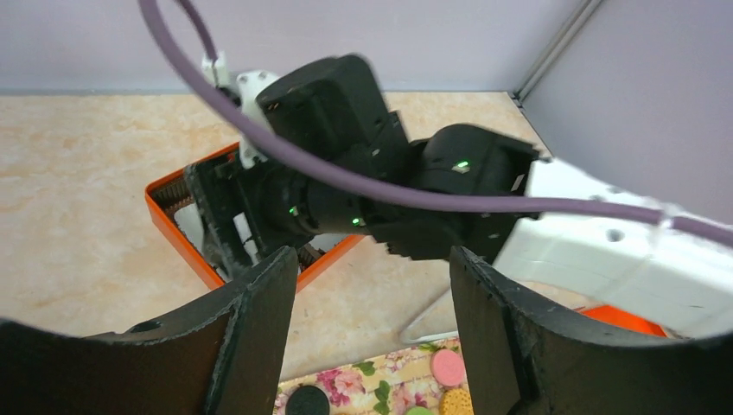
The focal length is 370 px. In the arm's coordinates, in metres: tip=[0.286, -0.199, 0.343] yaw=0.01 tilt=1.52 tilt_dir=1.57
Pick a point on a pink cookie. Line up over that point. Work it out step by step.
Pink cookie: at (446, 363)
Going straight down, the gripper lands at: (282, 402)
Error right in the picture: about 0.195 m
Error up in the picture: about 0.053 m
Picture right, in the arm's axes = (cos(yaw), sin(yaw)) = (cos(0.01), sin(0.01)) = (1.000, 0.010)
Picture up, in the arm's axes = (-sin(yaw), cos(yaw)) = (-0.010, 1.000)
Move = error right * picture right + error up * picture up = 0.195 * (1.000, 0.010) + 0.053 * (-0.010, 1.000) = (0.194, 0.055) m
Target = tip + move = (0.286, -0.199) + (0.194, 0.055) = (0.480, -0.144) m
Length of the move = sqrt(0.194^2 + 0.055^2) = 0.202 m
Lined up already (within 0.02 m)? 0.202 >= 0.02, so no
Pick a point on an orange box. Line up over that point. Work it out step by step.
Orange box: at (166, 192)
Going straight down, the gripper lands at: (282, 402)
Error right in the picture: about -0.177 m
Error up in the picture: about 0.213 m
Picture right, in the arm's axes = (cos(yaw), sin(yaw)) = (cos(0.01), sin(0.01)) = (1.000, 0.010)
Picture up, in the arm's axes = (-sin(yaw), cos(yaw)) = (-0.010, 1.000)
Move = error right * picture right + error up * picture up = -0.177 * (1.000, 0.010) + 0.213 * (-0.010, 1.000) = (-0.179, 0.211) m
Target = tip + move = (0.286, -0.199) + (-0.179, 0.211) = (0.107, 0.012) m
Length of the move = sqrt((-0.179)^2 + 0.211^2) = 0.277 m
Lined up already (within 0.02 m)? 0.277 >= 0.02, so no
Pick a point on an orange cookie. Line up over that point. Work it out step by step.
Orange cookie: at (456, 397)
Going straight down, the gripper lands at: (282, 402)
Error right in the picture: about 0.203 m
Error up in the picture: about 0.014 m
Picture right, in the arm's axes = (cos(yaw), sin(yaw)) = (cos(0.01), sin(0.01)) = (1.000, 0.010)
Picture up, in the arm's axes = (-sin(yaw), cos(yaw)) = (-0.010, 1.000)
Move = error right * picture right + error up * picture up = 0.203 * (1.000, 0.010) + 0.014 * (-0.010, 1.000) = (0.203, 0.016) m
Target = tip + move = (0.286, -0.199) + (0.203, 0.016) = (0.489, -0.183) m
Length of the move = sqrt(0.203^2 + 0.016^2) = 0.204 m
Lined up already (within 0.02 m)? 0.204 >= 0.02, so no
